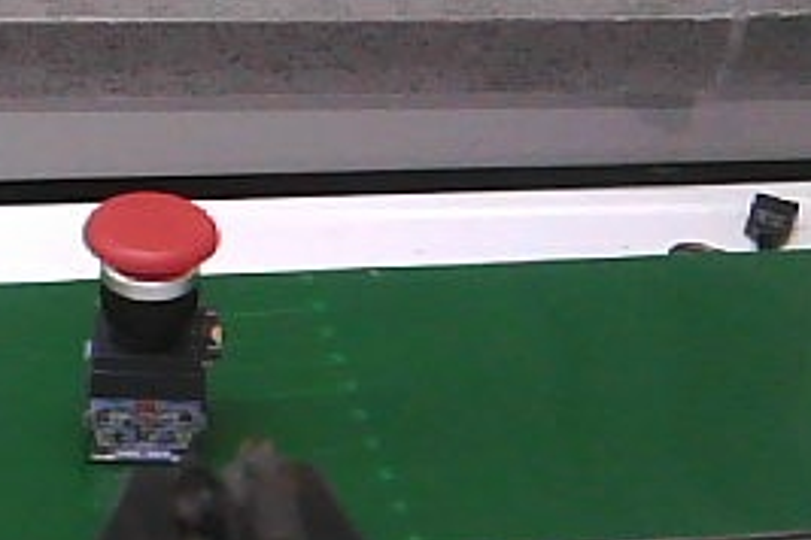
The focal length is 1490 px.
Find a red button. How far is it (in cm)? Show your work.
Pixel: (150, 235)
Endpoints: (86, 236), (217, 236)
Size in the image = 217 − 86 = 131 px
Actual size ≈ 3.7 cm
Depth = focal length × actual size / size in the image = 1490 × 3.7 / 131 = 42.1 cm
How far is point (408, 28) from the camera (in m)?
0.680
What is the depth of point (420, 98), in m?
0.702
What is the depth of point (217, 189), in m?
0.726
